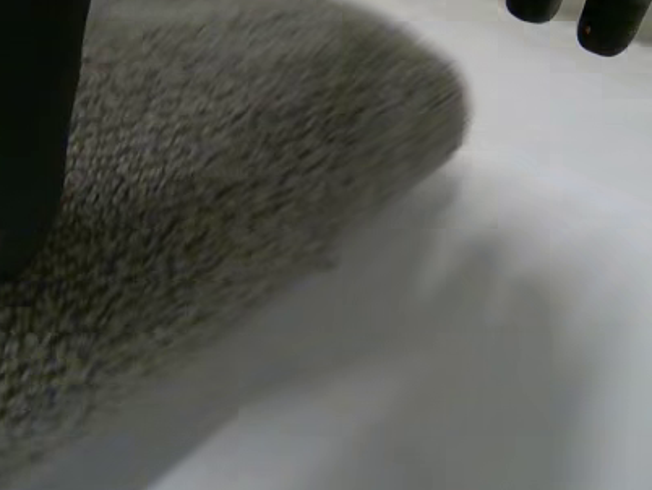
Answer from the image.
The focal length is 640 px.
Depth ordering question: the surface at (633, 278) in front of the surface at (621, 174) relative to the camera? yes
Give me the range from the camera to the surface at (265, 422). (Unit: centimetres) 15
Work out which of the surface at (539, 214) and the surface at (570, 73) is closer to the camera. surface at (539, 214)
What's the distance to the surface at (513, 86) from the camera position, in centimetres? 38
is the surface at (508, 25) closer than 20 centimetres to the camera no
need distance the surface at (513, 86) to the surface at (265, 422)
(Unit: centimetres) 30
